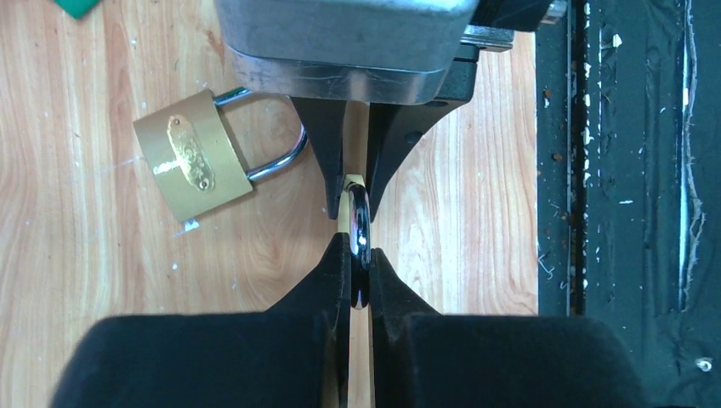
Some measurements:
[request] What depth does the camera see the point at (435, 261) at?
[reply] 23.7 centimetres, roughly.
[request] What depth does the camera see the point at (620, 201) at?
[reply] 23.9 centimetres, roughly.
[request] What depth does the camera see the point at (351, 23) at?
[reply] 5.9 centimetres, roughly.
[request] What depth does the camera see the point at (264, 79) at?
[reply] 7.2 centimetres, roughly.
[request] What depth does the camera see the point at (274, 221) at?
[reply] 23.4 centimetres, roughly.
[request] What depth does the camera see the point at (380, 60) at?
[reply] 6.5 centimetres, roughly.
